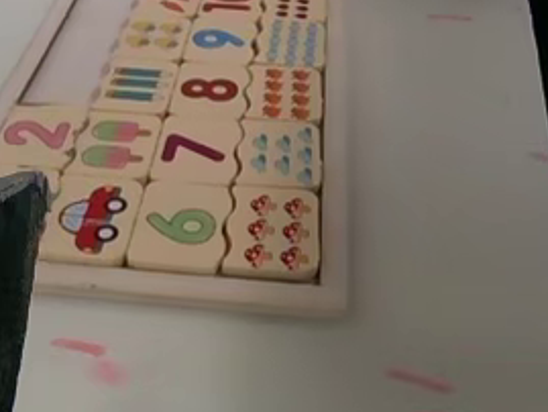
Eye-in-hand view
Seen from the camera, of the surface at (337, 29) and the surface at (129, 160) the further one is the surface at (337, 29).
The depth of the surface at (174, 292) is 0.228 m.
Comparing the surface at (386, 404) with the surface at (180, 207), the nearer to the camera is the surface at (386, 404).
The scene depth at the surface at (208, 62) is 0.313 m.
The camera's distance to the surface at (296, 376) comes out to 0.214 m.
